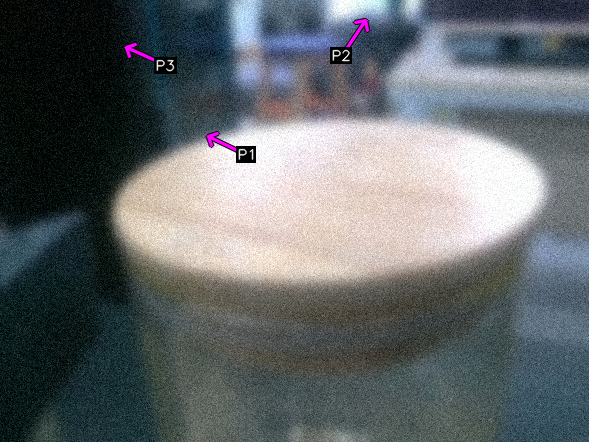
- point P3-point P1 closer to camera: Point P3
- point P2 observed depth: 3.2 meters
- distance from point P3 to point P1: 0.6 meters
